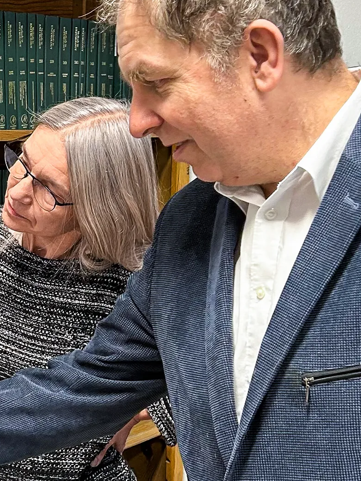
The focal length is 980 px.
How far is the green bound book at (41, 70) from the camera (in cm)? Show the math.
Opposite edges: (41, 14), (40, 113)
Real span ≈ 21.7 cm
Span in pixels = √((41 − 40)² + (113 − 14)²) = 99 px
Distance from the camera = focal length × real span ÷ span in pixels = 980 × 21.7 ÷ 99 = 214.8 cm
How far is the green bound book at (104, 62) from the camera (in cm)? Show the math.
Opposite edges: (107, 27), (105, 97)
Real span ≈ 16.7 cm
Span in pixels = √((107 − 105)² + (97 − 27)²) = 70 px
Distance from the camera = focal length × real span ÷ span in pixels = 980 × 16.7 ÷ 70 = 233.8 cm
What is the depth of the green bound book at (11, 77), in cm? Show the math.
Opposite edges: (10, 12), (11, 129)
Real span ≈ 24.7 cm
Span in pixels = √((11 − 10)² + (129 − 12)²) = 117 px
Distance from the camera = focal length × real span ÷ span in pixels = 980 × 24.7 ÷ 117 = 206.9 cm
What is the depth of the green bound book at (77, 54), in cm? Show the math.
Opposite edges: (78, 18), (74, 98)
Real span ≈ 18.5 cm
Span in pixels = √((78 − 74)² + (98 − 18)²) = 80 px
Distance from the camera = focal length × real span ÷ span in pixels = 980 × 18.5 ÷ 80 = 226.6 cm
